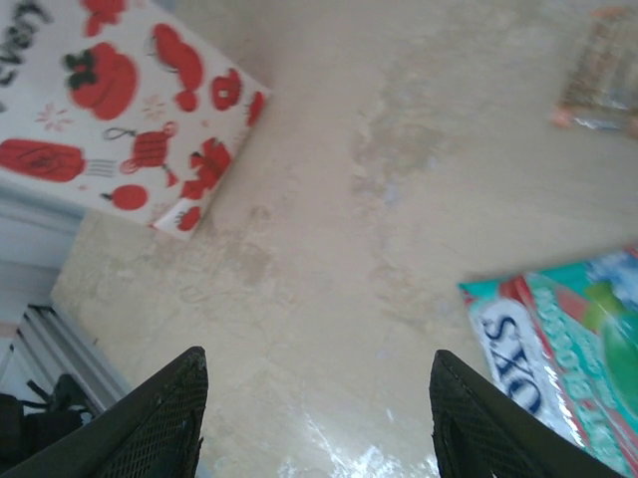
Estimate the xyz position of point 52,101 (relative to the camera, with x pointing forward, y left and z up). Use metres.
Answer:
(0.281, 0.191, 0.098)

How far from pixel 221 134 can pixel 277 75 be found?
11.3 cm

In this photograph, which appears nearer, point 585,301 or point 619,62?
point 585,301

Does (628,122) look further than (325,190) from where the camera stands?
No

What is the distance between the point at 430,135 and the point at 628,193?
0.476 ft

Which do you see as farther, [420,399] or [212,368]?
[212,368]

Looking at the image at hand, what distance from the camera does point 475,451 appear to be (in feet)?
0.252

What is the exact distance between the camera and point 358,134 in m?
0.375

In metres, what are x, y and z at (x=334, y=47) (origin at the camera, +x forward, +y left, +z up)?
(0.425, -0.019, 0.206)

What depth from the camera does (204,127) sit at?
1.294 feet

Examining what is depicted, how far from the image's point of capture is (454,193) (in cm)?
30.7

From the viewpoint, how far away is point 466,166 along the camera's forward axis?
30.7 cm

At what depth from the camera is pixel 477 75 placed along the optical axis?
32.2 centimetres

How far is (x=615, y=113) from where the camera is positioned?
245mm

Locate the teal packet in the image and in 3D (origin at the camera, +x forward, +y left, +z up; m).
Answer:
(559, 349), at (0.214, -0.134, -0.062)

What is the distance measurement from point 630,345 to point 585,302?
0.091ft

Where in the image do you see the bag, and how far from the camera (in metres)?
[120,110], 0.319 metres

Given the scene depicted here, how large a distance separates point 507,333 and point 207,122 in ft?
1.066

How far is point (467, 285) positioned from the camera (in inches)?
10.53
